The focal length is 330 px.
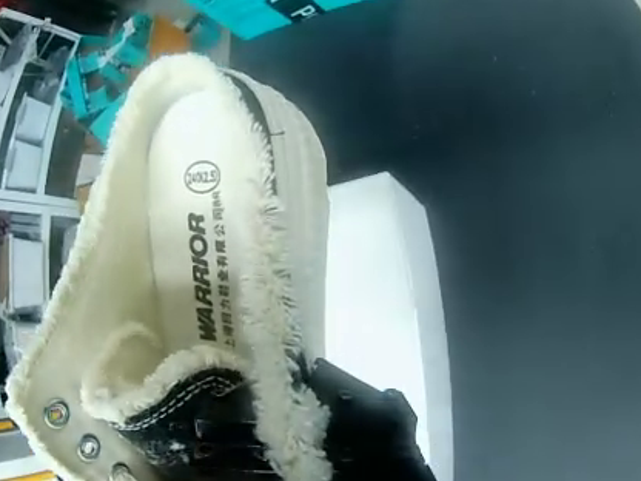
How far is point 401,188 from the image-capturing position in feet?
0.762

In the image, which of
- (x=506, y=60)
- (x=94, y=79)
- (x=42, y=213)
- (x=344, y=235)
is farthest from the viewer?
(x=42, y=213)

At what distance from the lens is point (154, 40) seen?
117.6 centimetres

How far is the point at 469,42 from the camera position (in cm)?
31.5

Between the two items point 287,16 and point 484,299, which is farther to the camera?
point 287,16

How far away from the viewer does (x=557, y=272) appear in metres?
0.263

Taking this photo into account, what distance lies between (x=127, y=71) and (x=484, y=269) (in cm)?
157.7

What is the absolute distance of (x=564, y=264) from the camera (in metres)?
0.260

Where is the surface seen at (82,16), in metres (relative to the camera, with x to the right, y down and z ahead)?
(-1.674, -1.634, 1.431)

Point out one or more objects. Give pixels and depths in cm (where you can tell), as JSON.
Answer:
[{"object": "white shoebox", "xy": [392, 312], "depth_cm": 20.4}, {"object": "shoe", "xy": [207, 281]}]

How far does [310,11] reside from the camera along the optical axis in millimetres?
410

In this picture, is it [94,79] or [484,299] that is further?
[94,79]

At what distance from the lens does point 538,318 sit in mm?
268

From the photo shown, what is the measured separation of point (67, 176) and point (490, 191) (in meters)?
2.059

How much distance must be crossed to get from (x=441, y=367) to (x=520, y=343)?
9.8 centimetres

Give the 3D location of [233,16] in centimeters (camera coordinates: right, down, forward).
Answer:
(-13.1, -35.2, 40.8)

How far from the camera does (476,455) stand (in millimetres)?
275

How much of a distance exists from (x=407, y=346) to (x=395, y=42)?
1.201ft
